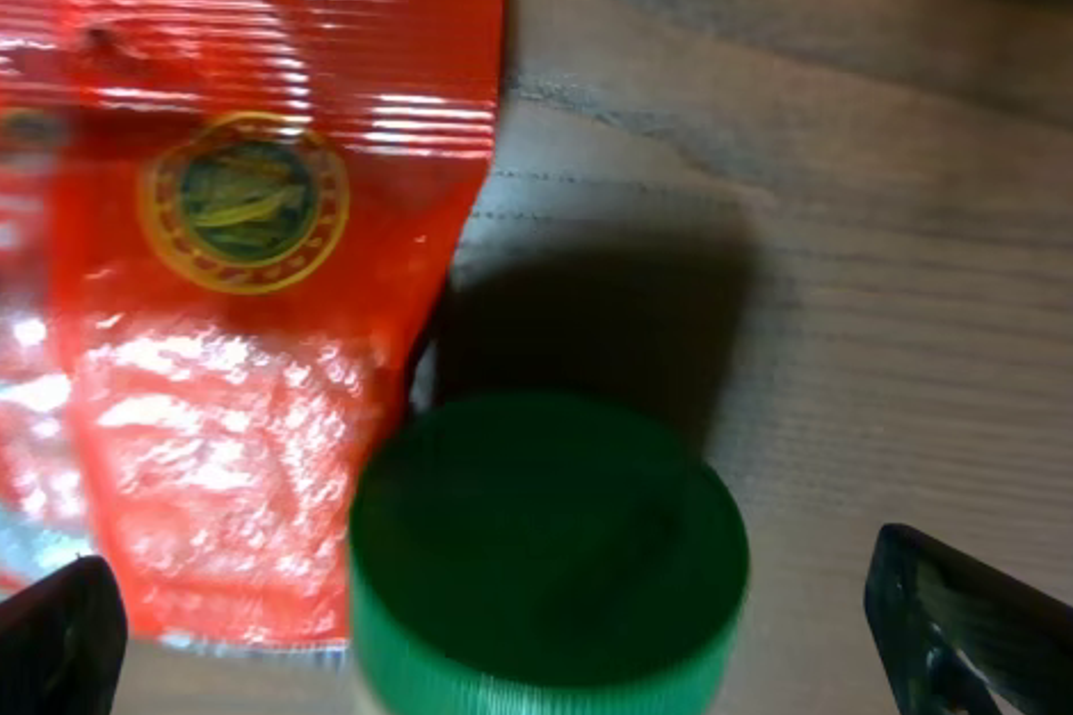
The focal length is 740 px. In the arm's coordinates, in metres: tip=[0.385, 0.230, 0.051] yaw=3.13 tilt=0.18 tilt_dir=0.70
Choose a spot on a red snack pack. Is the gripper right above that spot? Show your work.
Red snack pack: at (154, 135)
Where the gripper would land: (518, 352)
Error right in the image ≈ -0.053 m
Error up in the image ≈ 0.047 m
Image right, in the arm's axes = (cos(yaw), sin(yaw)) = (cos(3.13), sin(3.13)) = (-1.000, 0.012)
Image up, in the arm's axes = (-sin(yaw), cos(yaw)) = (-0.012, -1.000)
Move = error right × image right + error up × image up = -0.053 × (-1.000, 0.012) + 0.047 × (-0.012, -1.000) = (0.052, -0.048) m
Target = tip + move = (0.385, 0.230) + (0.052, -0.048) = (0.437, 0.182) m
Distance to move = √(0.052² + (-0.048)²) = 0.071 m
Lined up (within 0.02 m)? 0.071 ≥ 0.02, so no
